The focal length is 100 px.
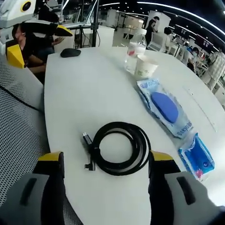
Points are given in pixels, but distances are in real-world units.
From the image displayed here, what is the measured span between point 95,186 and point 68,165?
6.0 centimetres

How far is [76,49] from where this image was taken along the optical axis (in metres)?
0.379

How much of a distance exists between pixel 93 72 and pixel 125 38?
17.187 ft

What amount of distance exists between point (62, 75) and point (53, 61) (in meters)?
0.150

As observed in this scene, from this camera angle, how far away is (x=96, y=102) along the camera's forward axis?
237 millimetres

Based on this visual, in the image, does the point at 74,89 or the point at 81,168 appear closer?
the point at 81,168

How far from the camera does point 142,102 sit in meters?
0.265

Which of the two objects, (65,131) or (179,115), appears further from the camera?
(179,115)

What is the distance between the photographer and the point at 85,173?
141mm

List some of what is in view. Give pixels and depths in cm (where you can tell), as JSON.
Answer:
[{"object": "white bench", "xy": [81, 89], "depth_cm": 25.6}, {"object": "paper cup", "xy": [146, 66], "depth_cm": 26.8}, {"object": "blue tissue pack", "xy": [196, 160]}, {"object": "plastic bottle", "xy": [131, 54], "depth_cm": 29.4}, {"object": "dark computer mouse", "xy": [70, 52], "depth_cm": 35.8}]

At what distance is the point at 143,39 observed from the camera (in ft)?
0.831

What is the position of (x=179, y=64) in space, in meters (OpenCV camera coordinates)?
(0.606, -0.421, 0.659)

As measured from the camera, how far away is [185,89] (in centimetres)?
38.7

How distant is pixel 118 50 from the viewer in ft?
1.623

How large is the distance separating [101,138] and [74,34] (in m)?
1.893

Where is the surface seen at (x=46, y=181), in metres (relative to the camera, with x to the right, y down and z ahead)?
(-0.051, 0.055, 0.050)

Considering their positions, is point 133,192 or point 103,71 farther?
point 103,71

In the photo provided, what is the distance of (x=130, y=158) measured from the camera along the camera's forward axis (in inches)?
6.65
